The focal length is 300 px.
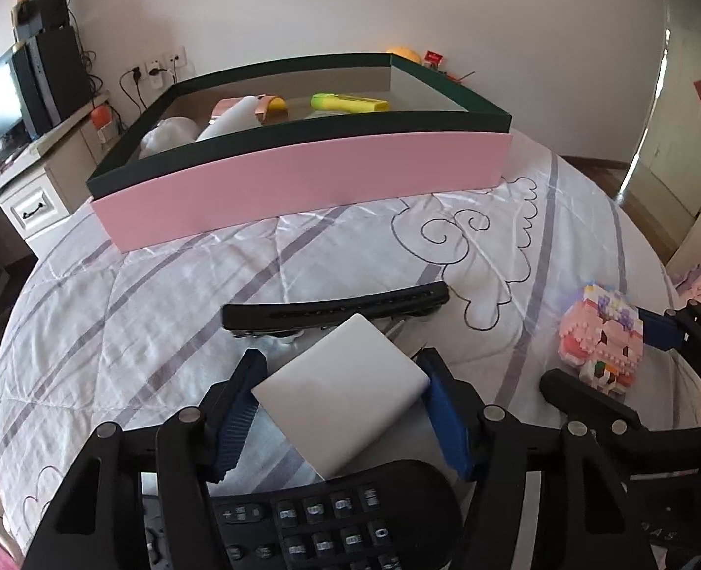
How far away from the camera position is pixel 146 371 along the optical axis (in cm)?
11.5

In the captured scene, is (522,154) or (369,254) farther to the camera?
(522,154)

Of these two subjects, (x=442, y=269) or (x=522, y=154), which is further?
(x=522, y=154)

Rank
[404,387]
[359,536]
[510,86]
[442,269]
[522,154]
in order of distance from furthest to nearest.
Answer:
1. [510,86]
2. [522,154]
3. [442,269]
4. [404,387]
5. [359,536]

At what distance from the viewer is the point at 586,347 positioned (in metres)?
0.104

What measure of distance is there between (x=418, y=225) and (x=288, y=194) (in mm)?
79

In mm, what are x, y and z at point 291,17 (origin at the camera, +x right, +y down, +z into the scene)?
(-211, -1004, 794)

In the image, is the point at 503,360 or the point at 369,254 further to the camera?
the point at 369,254

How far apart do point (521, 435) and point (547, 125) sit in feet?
6.878

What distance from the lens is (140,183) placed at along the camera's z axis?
13.6cm

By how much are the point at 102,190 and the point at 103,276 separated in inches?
2.26

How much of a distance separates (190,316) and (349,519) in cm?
11.5

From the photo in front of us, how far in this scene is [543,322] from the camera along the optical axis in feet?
0.429

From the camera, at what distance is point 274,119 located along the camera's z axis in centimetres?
21.3

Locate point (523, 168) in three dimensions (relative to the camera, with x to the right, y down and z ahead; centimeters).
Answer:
(15.3, -10.0, 22.2)

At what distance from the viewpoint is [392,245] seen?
6.50 inches

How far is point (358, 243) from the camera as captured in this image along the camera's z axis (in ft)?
0.543

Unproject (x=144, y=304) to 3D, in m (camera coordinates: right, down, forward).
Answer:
(-0.113, 0.012, 0.139)

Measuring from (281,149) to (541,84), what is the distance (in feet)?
6.145

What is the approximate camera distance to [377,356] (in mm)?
103

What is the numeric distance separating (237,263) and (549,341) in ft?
0.550

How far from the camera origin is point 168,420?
6.8 centimetres

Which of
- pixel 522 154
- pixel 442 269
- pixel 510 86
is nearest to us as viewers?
pixel 442 269
